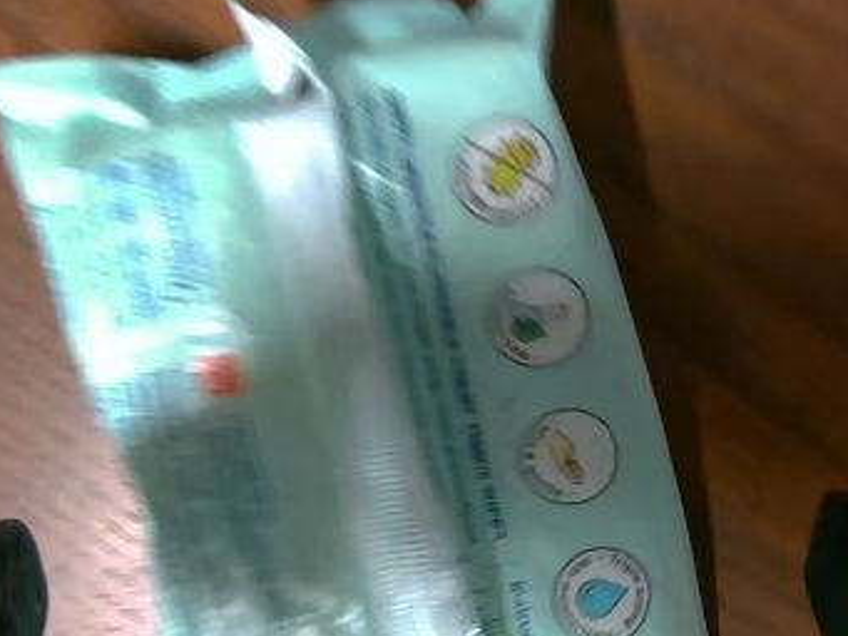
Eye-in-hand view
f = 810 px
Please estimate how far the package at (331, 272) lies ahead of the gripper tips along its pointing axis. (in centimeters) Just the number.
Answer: 1.9
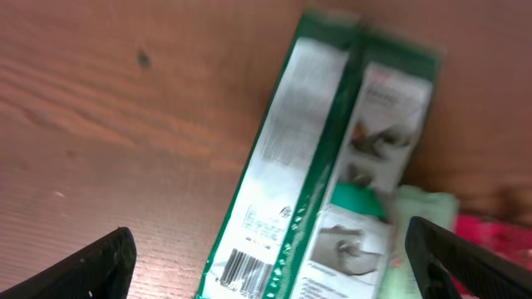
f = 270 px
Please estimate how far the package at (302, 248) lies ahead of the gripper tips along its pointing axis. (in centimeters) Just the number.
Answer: 9.2
